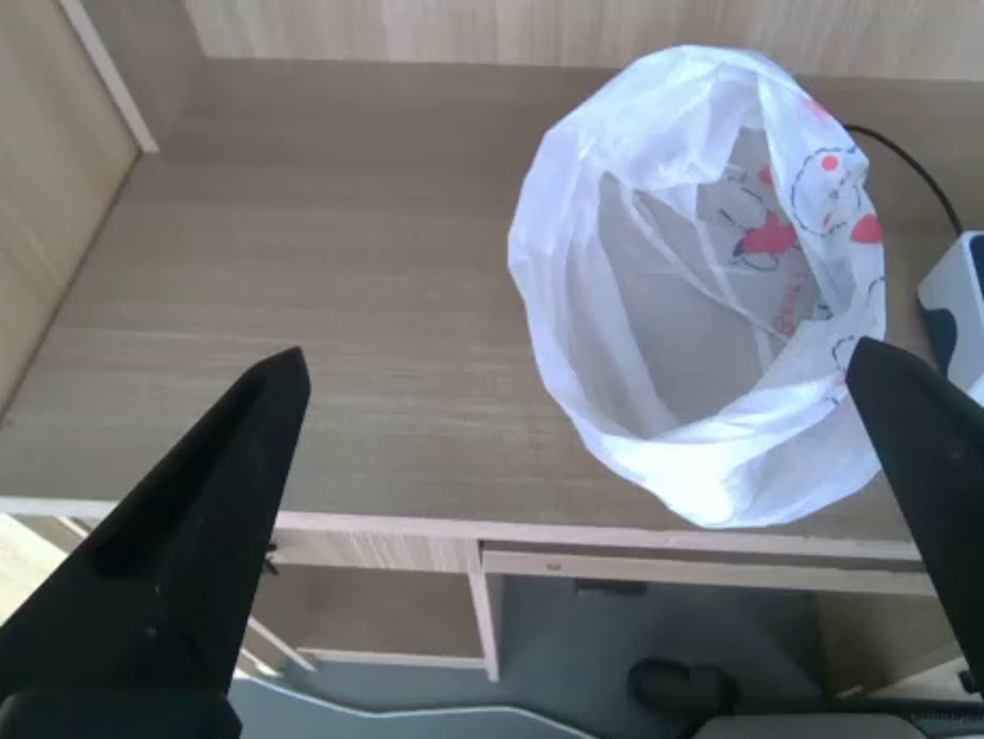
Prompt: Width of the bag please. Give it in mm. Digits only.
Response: 223

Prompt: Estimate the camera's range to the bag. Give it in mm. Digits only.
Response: 545

